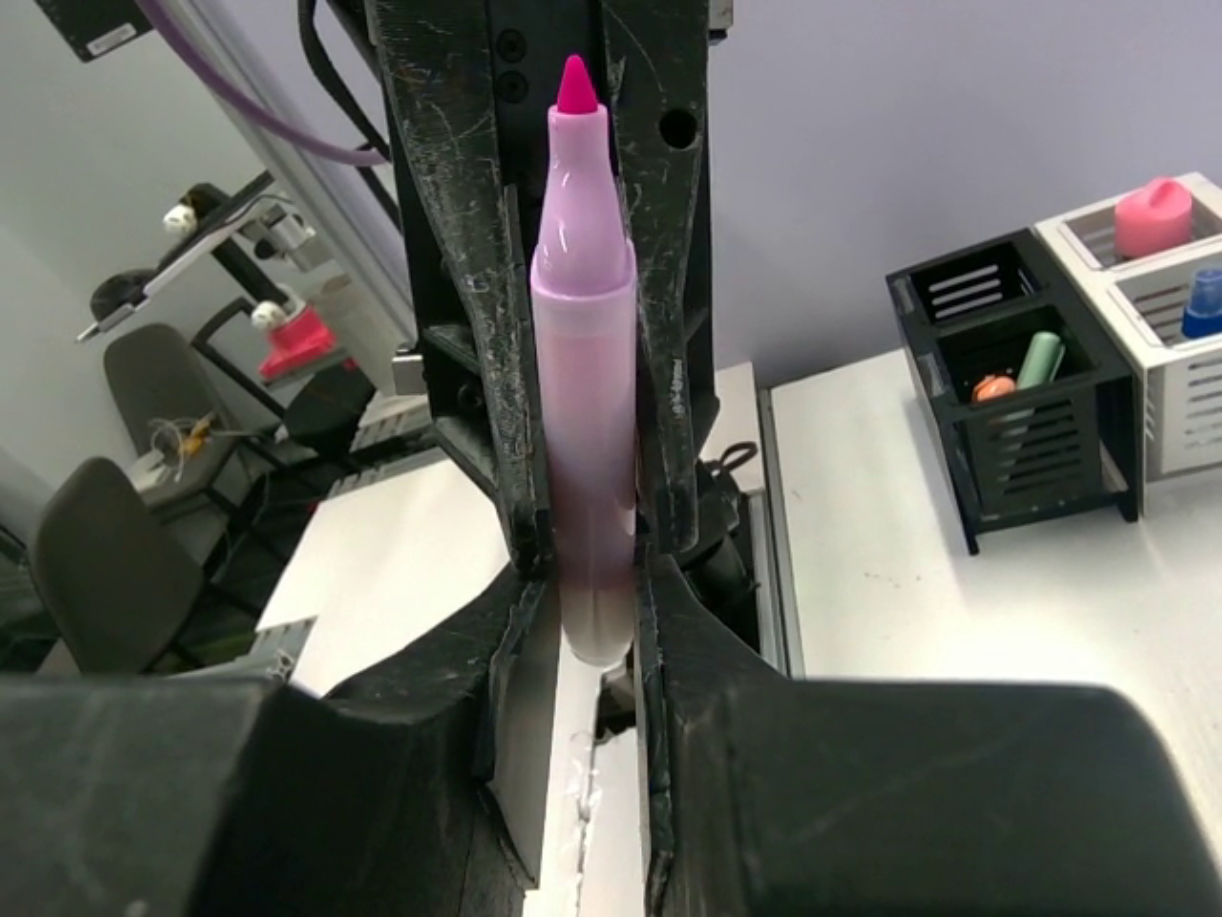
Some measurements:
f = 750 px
A gripper closing on the pink pen at pixel 583,268 needs an opening of about 1.4 cm.
The distance between the lens and the pink pen at pixel 583,268 is 9.7 cm.
